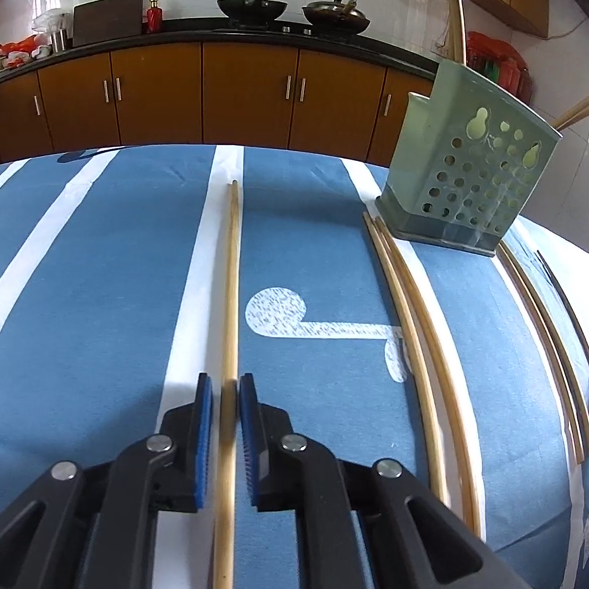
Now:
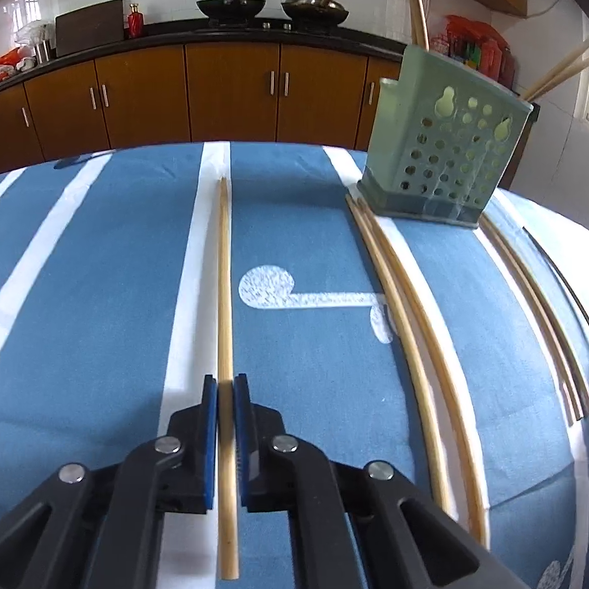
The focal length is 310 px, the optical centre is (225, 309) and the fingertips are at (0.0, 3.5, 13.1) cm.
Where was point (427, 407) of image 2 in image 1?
[435, 450]
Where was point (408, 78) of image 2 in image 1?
[441, 96]
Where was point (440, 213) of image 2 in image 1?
[459, 238]
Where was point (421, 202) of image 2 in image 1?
[442, 226]
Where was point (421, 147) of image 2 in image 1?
[448, 169]
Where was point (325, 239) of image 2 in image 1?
[341, 260]
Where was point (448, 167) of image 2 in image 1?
[473, 191]
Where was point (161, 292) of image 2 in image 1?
[162, 308]
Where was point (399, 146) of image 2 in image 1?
[426, 166]
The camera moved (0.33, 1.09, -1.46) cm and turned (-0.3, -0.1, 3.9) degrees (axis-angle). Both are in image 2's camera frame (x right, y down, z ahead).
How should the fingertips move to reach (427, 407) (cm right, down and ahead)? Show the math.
Same point in image 1: (435, 450)
Lens distortion: too large to triangulate
Estimated depth ≈ 12.0 cm
Right of the camera ≈ 9.6 cm
Down from the camera ≈ 4.7 cm
From the fingertips = (right, down, depth) - fingertips = (9.6, 4.7, 12.0) - (0.0, 3.5, 13.1) = (9.6, 1.2, -1.1) cm
Between the fingers? no
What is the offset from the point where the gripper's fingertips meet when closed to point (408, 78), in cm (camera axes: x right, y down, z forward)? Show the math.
Same point in image 1: (441, 96)
Lens distortion: too large to triangulate
Estimated depth ≈ 13.6 cm
Right of the camera ≈ 12.2 cm
Down from the camera ≈ -15.4 cm
From the fingertips = (right, down, depth) - fingertips = (12.2, -15.4, 13.6) - (0.0, 3.5, 13.1) = (12.2, -18.9, 0.5) cm
Between the fingers? no
